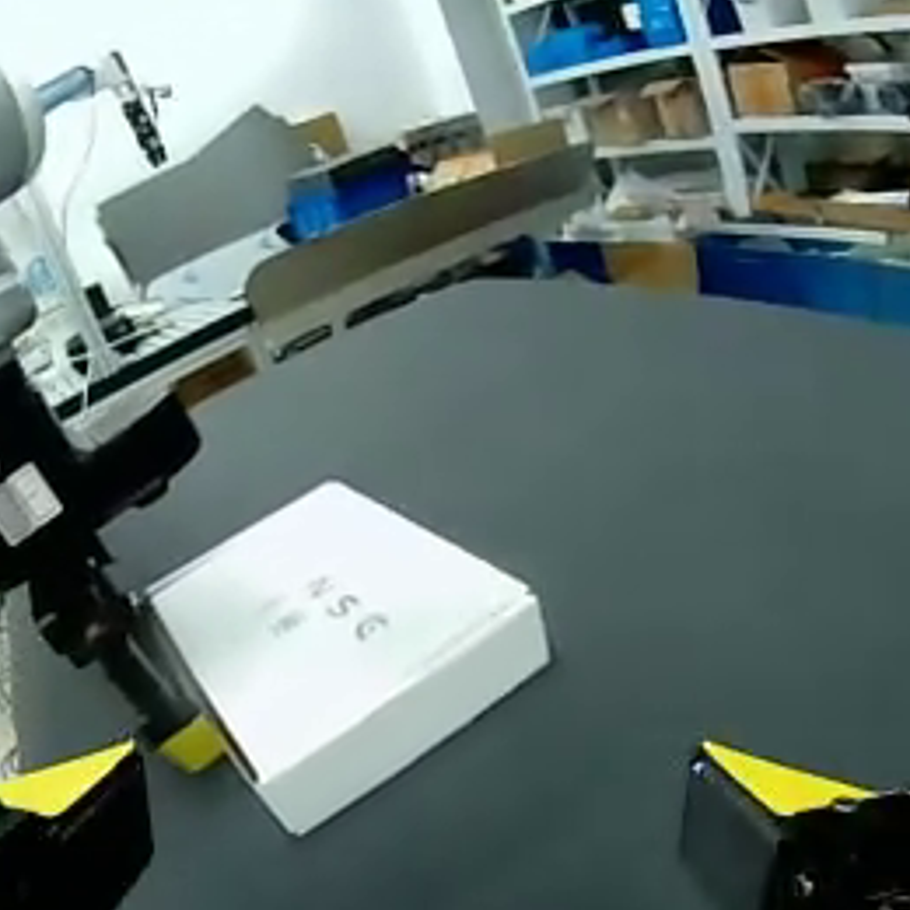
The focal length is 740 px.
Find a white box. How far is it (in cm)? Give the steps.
Location: (341, 642)
Opposite edges: (217, 716), (472, 557)
Apparent size = sqrt((472 - 217)**2 + (716 - 557)**2) = 301 px
Physical size ~ 13.6 cm
Distance from the camera = focal length * physical size / apparent size = 740 * 13.6 / 301 = 33.4 cm
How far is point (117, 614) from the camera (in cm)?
26.7
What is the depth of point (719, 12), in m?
2.343
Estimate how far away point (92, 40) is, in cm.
267.4
